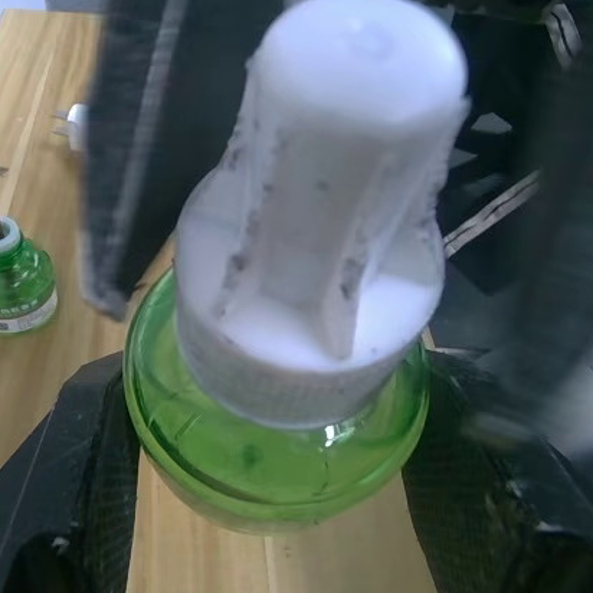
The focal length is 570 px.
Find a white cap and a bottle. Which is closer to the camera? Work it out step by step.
White cap: pixel (311, 258), depth ~ 5.2 cm
Bottle: pixel (7, 272), depth ~ 27.0 cm
Compare the depths: 5.2 < 27.0
Answer: white cap
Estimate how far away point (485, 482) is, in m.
0.064
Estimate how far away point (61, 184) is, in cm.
36.6
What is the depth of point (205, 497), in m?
0.070
